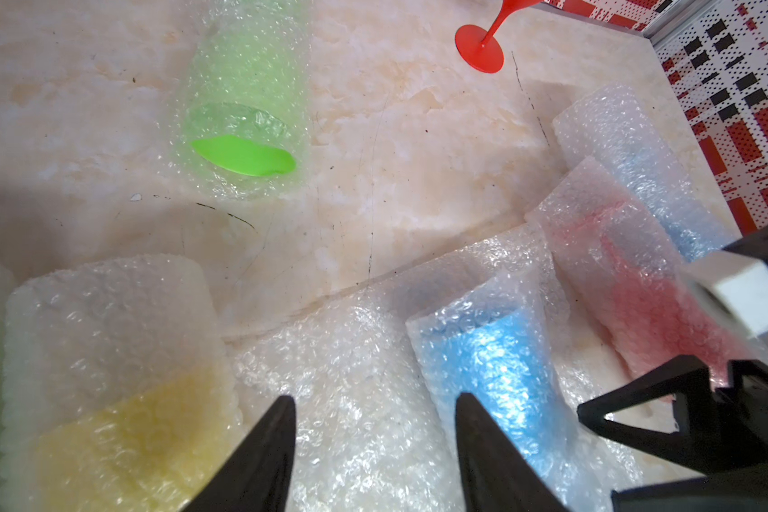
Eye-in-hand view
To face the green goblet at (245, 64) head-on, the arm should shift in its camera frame up.
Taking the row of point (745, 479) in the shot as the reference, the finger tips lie above it.
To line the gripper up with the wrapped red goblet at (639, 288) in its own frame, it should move 24.1 cm right and 7.5 cm down.
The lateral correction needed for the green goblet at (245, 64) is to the left.
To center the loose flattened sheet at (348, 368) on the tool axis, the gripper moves 1.9 cm left and 10.1 cm down.
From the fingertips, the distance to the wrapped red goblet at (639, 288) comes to 30.1 cm.
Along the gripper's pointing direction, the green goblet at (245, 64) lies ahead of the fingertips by 16.3 cm.
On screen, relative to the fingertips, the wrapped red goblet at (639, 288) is higher.
